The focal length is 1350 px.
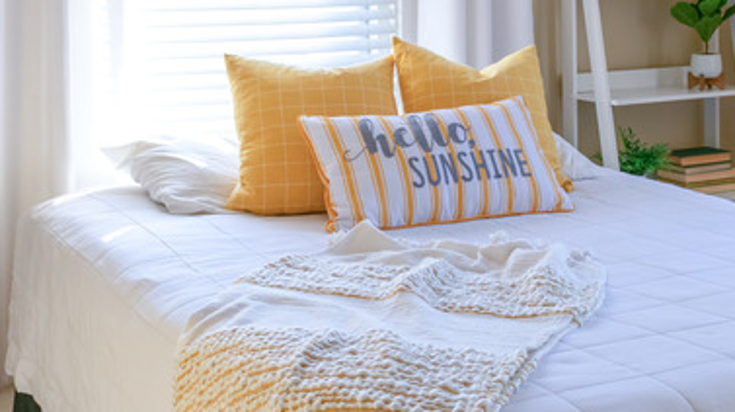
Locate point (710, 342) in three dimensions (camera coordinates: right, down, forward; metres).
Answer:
(0.53, 0.21, 2.08)

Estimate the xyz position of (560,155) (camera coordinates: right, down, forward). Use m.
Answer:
(0.52, -0.14, 3.63)

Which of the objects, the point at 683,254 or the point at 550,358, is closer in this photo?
the point at 550,358

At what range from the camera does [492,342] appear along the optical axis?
2.11 metres

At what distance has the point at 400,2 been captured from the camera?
4086 millimetres

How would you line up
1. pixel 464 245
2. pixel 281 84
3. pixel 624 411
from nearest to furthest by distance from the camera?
pixel 624 411, pixel 464 245, pixel 281 84

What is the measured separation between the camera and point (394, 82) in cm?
376

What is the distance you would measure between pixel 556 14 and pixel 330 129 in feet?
4.74

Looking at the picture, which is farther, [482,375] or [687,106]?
[687,106]

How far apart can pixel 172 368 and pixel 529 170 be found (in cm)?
122

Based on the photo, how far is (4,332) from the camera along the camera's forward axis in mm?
3591

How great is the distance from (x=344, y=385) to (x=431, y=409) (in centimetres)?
15

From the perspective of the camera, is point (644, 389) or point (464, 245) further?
point (464, 245)

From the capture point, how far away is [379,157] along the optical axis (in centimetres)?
313

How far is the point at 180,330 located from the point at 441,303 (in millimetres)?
452

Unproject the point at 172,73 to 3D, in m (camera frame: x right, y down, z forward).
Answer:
(-0.55, -0.37, 3.80)

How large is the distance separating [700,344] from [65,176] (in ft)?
6.65

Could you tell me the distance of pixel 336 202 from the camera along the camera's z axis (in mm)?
3077

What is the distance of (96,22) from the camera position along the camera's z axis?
12.0 feet

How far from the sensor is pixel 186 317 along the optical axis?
2.39 metres

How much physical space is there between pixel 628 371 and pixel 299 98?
1.55 metres

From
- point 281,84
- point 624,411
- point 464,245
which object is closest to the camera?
point 624,411

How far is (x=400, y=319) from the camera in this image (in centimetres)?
225
